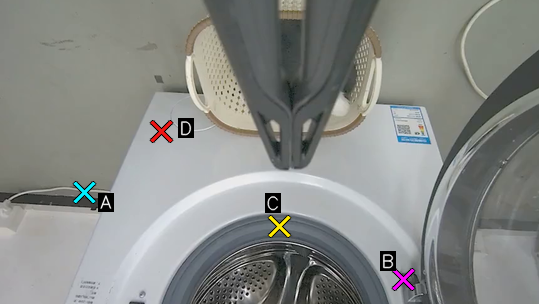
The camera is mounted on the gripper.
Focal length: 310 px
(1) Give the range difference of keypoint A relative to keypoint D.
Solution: About 505 millimetres.
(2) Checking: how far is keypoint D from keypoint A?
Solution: About 709 millimetres.
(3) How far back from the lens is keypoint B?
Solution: About 452 millimetres.
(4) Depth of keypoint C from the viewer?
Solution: About 518 millimetres.
